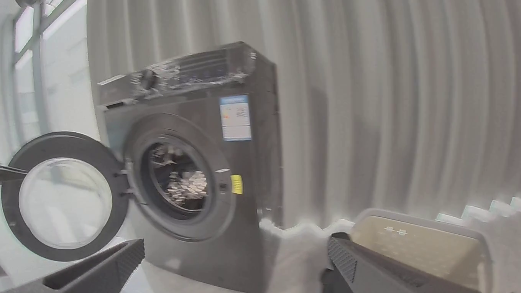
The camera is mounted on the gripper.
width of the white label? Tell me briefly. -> The span of the white label from edge to edge is 7.2 centimetres.
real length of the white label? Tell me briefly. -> The true length of the white label, not its pixel size, is 10.8 centimetres.
